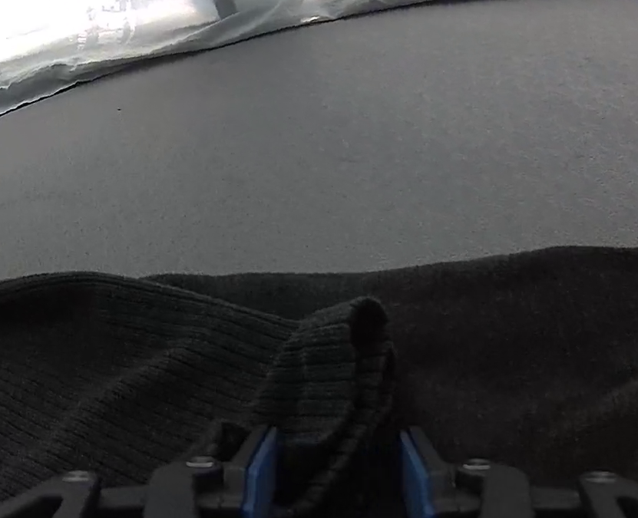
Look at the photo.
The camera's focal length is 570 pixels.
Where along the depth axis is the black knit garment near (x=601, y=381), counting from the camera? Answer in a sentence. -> From the lens, the black knit garment near (x=601, y=381) is about 15 centimeters away.
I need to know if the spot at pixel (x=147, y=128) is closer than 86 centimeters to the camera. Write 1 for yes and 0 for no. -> 1
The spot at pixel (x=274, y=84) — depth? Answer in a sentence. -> Seen from the camera, the spot at pixel (x=274, y=84) lies at a depth of 36 centimeters.
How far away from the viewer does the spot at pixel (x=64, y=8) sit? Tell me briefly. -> The spot at pixel (x=64, y=8) sits 46 centimeters from the camera.
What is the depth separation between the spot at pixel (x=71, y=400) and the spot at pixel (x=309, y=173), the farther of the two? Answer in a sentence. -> The offset in depth of the spot at pixel (x=309, y=173) relative to the spot at pixel (x=71, y=400) is 11 centimeters.
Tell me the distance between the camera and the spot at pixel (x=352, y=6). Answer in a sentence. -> From the lens, the spot at pixel (x=352, y=6) is about 41 centimeters away.
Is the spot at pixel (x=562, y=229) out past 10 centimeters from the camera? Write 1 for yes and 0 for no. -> 1
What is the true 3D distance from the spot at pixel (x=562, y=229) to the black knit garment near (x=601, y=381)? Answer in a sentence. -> Taking depth into account, the spot at pixel (x=562, y=229) and the black knit garment near (x=601, y=381) are 8 centimeters apart.
